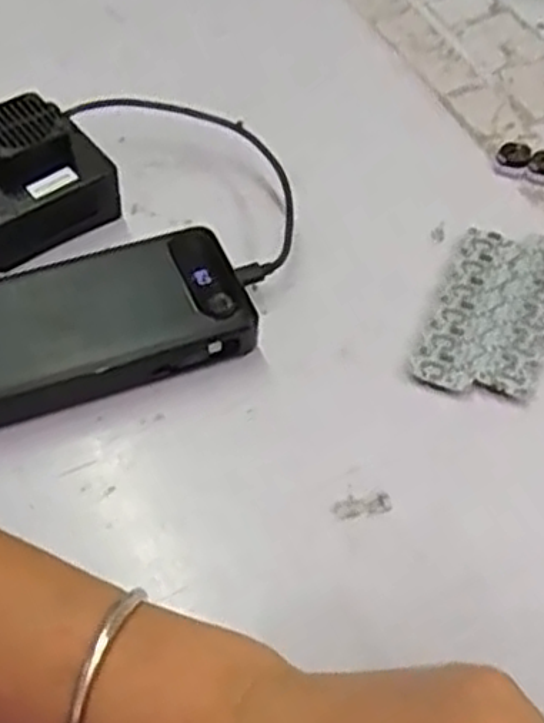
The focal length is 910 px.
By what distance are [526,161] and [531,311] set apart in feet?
0.385

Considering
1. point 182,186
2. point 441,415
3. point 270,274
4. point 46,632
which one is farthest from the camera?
point 182,186

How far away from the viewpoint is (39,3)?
632 millimetres

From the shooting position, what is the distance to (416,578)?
37.8cm

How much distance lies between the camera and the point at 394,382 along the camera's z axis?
0.442 m

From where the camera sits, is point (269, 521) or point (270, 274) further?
point (270, 274)

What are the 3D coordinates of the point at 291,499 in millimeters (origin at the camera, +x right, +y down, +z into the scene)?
(8, 62, 398)

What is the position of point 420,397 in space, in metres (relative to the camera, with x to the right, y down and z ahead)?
(0.069, 0.018, 0.438)

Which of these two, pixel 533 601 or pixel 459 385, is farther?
pixel 459 385

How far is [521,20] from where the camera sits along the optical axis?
64.7cm

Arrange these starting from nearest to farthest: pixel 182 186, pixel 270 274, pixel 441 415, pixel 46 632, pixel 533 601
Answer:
pixel 46 632 < pixel 533 601 < pixel 441 415 < pixel 270 274 < pixel 182 186

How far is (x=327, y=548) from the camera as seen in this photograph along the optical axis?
1.265 feet

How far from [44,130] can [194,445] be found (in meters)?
0.186

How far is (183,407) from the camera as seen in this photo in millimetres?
426

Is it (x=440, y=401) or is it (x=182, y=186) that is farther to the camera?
(x=182, y=186)

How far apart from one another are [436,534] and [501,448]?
0.180 ft

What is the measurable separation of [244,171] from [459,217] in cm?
12.1

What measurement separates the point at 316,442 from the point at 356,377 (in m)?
0.046

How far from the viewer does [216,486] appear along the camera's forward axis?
399 millimetres

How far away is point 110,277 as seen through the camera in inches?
17.06

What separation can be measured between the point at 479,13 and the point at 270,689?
20.61 inches

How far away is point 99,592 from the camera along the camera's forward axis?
0.938 ft

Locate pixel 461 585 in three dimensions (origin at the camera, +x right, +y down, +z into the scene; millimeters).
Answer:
(78, 93, 377)
